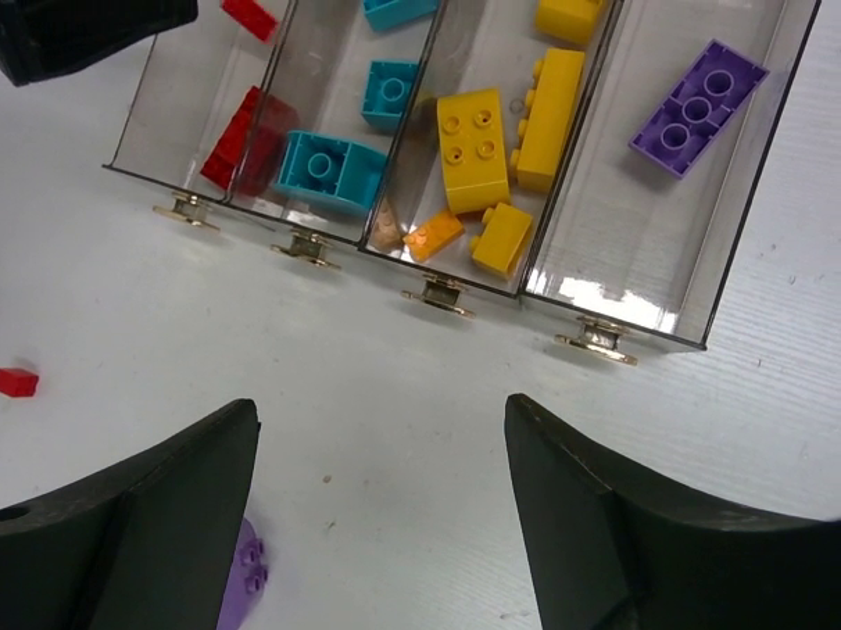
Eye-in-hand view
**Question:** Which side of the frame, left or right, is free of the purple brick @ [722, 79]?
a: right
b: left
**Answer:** b: left

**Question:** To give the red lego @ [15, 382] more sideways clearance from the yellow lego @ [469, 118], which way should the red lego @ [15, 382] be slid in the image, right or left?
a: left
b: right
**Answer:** a: left

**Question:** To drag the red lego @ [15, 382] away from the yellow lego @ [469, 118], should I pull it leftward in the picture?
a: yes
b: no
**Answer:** a: yes

